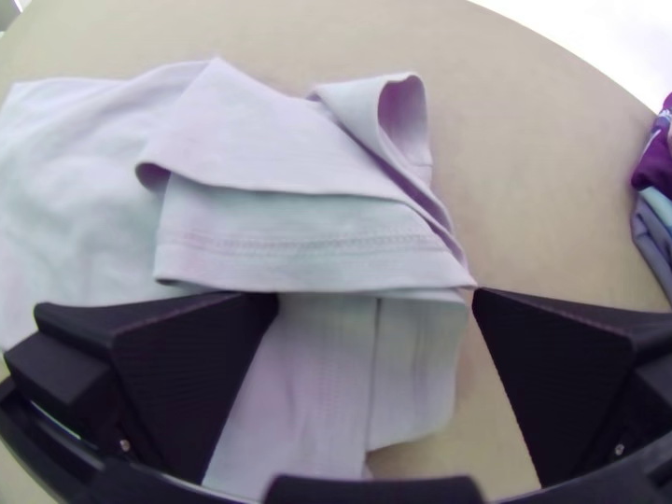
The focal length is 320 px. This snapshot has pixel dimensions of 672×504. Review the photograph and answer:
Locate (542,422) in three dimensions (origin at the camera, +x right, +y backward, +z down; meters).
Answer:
(0.051, -0.062, 0.047)

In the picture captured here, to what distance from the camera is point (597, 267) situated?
144 mm

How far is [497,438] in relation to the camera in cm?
12.6

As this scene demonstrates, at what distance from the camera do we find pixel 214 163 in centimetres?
9.6

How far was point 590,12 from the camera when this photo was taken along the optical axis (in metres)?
0.201

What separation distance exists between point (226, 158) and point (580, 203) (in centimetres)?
19.2

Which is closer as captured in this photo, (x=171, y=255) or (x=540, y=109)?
(x=171, y=255)

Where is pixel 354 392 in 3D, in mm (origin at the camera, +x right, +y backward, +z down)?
(5, -108, 51)

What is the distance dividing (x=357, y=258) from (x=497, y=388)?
103mm

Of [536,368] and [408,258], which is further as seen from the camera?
[408,258]

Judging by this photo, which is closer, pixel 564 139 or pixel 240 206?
pixel 240 206

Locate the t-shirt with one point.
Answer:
[77, 205]

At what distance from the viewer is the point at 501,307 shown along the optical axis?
0.270 ft

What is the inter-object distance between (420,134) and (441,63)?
87mm

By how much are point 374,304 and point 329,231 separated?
3.0 centimetres

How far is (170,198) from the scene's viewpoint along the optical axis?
9.4cm

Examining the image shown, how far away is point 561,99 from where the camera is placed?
0.169m

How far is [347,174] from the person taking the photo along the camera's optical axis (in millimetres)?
94
